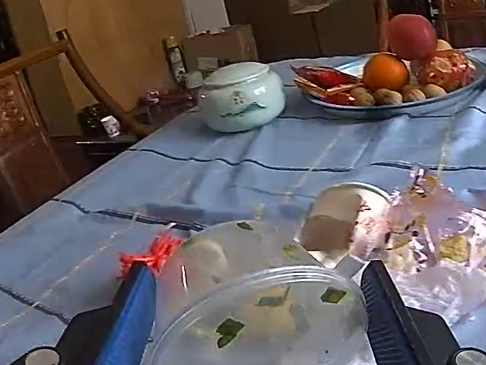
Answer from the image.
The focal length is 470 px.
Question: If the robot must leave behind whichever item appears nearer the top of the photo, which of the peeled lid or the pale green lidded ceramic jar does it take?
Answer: The peeled lid

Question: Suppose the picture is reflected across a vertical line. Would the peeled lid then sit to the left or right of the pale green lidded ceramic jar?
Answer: Left

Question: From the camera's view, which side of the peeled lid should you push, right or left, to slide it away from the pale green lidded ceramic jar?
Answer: Left

